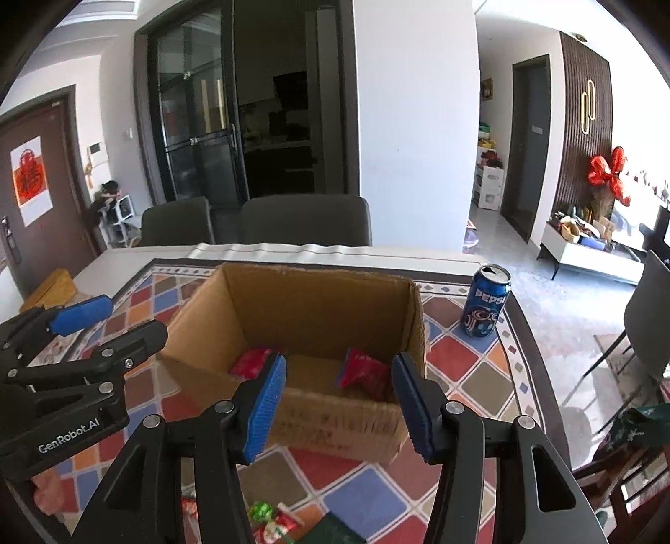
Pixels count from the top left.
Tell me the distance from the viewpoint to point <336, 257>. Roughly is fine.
59 centimetres.
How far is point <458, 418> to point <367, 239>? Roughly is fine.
60 centimetres.
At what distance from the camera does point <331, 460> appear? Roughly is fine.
24 centimetres.
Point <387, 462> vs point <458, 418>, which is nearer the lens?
Point <458, 418>.
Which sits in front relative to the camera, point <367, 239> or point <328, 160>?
Point <367, 239>.
